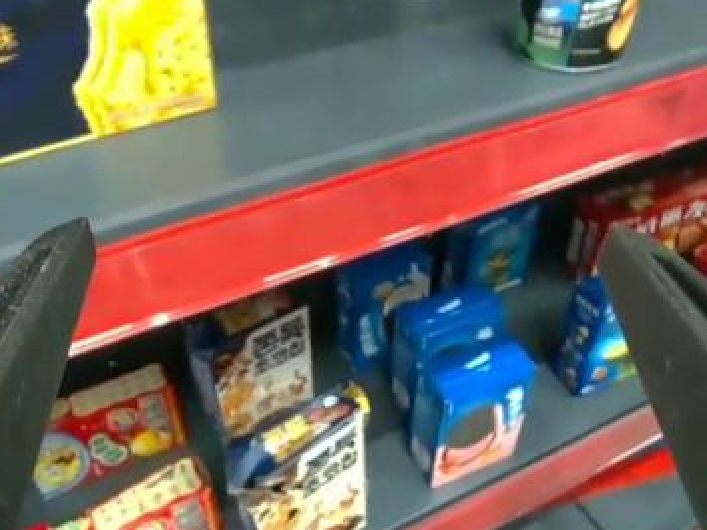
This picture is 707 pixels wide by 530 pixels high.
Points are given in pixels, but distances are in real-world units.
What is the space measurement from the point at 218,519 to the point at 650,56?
484mm

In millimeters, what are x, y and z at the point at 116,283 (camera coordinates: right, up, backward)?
(-95, -8, -250)

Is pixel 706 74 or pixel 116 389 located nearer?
pixel 706 74

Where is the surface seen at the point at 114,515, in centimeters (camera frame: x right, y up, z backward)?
(-19.5, -20.4, -50.4)

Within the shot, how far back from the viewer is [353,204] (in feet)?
0.947

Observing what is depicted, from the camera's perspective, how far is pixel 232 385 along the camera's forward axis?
0.578 m

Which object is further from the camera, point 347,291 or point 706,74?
point 347,291

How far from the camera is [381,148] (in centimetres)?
29.4

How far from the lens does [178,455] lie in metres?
0.632

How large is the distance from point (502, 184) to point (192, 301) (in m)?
0.163

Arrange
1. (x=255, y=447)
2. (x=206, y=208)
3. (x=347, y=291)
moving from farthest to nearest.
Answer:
(x=347, y=291) → (x=255, y=447) → (x=206, y=208)

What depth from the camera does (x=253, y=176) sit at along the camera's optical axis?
0.274 m

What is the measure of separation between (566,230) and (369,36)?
554 millimetres

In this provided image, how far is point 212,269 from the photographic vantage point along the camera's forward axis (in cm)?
26.7

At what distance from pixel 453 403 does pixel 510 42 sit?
0.295m

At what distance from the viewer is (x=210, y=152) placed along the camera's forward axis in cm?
29.3

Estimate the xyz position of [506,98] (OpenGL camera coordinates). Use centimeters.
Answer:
(7.5, 8.3, -33.3)

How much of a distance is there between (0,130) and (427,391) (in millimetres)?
411

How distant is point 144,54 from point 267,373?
0.365 meters

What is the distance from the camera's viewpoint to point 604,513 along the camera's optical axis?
3.473ft

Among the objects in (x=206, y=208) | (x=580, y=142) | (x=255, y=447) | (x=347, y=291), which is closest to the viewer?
(x=206, y=208)

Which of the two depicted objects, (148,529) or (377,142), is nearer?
(377,142)

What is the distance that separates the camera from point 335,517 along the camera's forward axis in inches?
21.64
